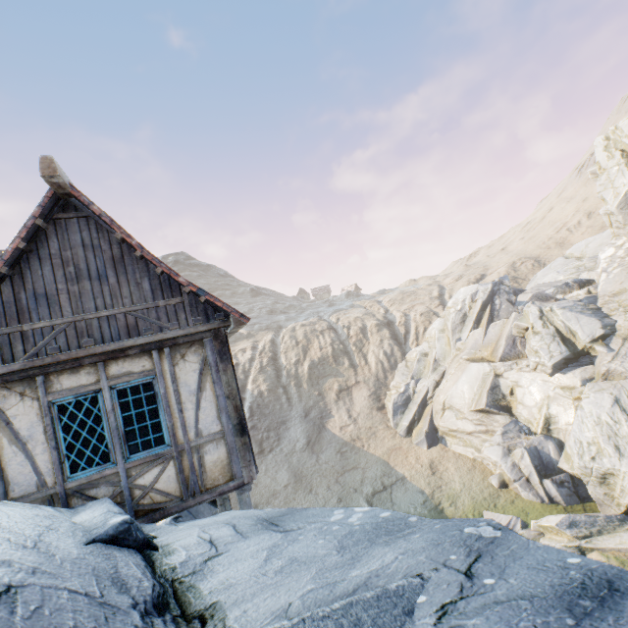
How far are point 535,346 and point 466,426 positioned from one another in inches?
289

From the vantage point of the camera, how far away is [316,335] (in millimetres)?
45875

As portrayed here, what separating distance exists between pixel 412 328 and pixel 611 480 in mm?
26281

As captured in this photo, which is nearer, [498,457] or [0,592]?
[0,592]

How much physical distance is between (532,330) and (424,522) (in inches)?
938

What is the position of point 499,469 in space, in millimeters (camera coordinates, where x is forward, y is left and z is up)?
(18922, -11205, -9372)

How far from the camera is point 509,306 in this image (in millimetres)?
26562

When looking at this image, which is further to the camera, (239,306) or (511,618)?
(239,306)

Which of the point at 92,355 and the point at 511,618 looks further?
the point at 92,355

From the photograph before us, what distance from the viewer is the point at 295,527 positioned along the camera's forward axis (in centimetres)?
417

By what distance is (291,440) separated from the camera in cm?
2833

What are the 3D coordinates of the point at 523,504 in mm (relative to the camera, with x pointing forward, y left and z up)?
(16766, -11186, -10190)

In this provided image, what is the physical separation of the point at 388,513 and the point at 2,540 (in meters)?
4.09

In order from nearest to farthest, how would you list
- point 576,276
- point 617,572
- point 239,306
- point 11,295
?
point 617,572, point 11,295, point 576,276, point 239,306

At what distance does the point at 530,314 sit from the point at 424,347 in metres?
12.6

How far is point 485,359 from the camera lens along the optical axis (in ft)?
82.8

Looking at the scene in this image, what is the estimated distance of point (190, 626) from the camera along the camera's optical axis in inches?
115

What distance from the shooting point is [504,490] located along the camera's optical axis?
18.1 metres

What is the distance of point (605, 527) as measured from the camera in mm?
13680

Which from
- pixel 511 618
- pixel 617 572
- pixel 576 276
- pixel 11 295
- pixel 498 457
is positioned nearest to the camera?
pixel 511 618

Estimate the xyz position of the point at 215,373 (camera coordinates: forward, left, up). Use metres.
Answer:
(6.04, 1.90, -1.14)

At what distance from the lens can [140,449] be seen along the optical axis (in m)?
5.49

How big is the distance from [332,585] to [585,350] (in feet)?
78.4
